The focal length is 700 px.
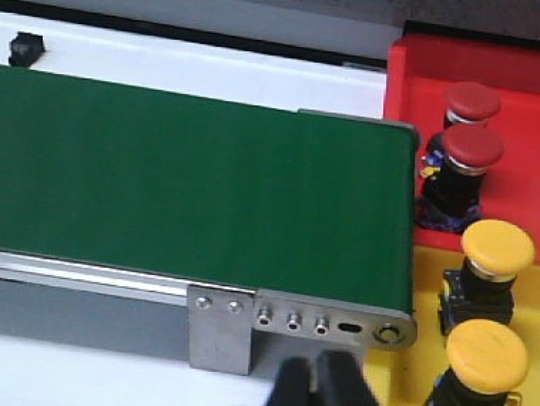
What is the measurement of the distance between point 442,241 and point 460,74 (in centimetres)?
23.3

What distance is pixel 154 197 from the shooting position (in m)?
0.385

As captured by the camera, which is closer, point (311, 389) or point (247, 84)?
point (311, 389)

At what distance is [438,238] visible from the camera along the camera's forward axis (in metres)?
0.424

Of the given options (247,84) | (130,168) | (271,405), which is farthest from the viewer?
(247,84)

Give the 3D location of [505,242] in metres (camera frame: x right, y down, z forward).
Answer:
(0.123, 0.021, 0.361)

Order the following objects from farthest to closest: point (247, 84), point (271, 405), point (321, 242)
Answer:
point (247, 84) > point (321, 242) > point (271, 405)

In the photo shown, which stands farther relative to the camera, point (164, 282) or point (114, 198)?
point (114, 198)

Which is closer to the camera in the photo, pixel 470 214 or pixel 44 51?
pixel 470 214

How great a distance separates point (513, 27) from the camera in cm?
55.7

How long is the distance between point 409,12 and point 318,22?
81 millimetres

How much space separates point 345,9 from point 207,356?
32.7 cm

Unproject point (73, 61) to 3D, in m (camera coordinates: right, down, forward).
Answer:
(-0.162, -0.117, 0.600)

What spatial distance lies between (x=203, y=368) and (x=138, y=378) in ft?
0.113

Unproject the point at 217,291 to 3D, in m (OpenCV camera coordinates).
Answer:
(-0.026, 0.043, 0.343)

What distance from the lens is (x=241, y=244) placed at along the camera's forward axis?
0.363 meters

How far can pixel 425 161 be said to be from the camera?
49.6 cm

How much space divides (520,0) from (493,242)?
0.865 ft

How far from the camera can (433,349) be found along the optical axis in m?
0.401

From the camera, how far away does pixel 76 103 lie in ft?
1.443

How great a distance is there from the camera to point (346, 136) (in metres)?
0.433

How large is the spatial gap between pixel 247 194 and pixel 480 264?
0.131 m

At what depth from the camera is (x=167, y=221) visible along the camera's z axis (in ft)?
1.221
